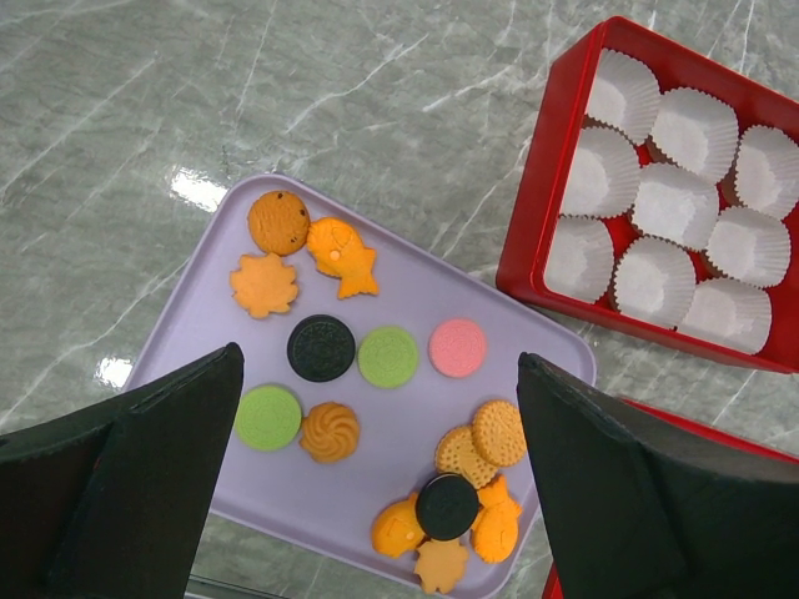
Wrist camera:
Gripper yanks the orange swirl sideways, camera view: which way does it go, left or right?
Answer:
right
Which sideways direction, left or right, would not bring the gripper nearer to the orange swirl as the camera sees it?
Answer:
right
Does the right side of the frame lie nearer to the red box at (678,68) than the left side does?
Answer:
yes
